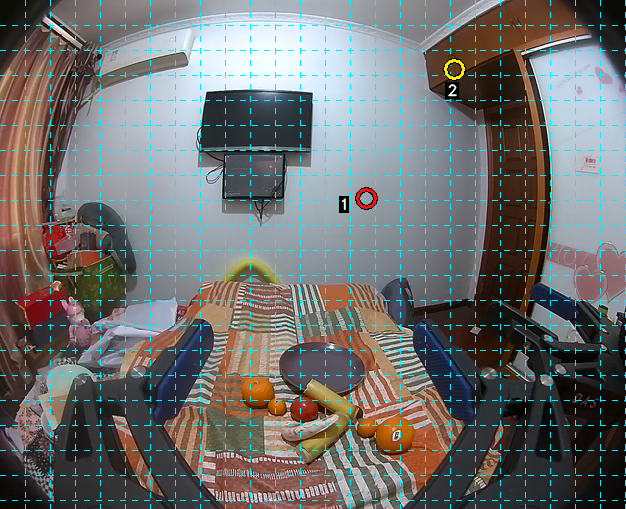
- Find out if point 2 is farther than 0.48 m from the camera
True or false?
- true
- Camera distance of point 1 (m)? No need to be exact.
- It's about 1.7 m away.
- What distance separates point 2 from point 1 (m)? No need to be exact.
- That's roughly 1.3 m.
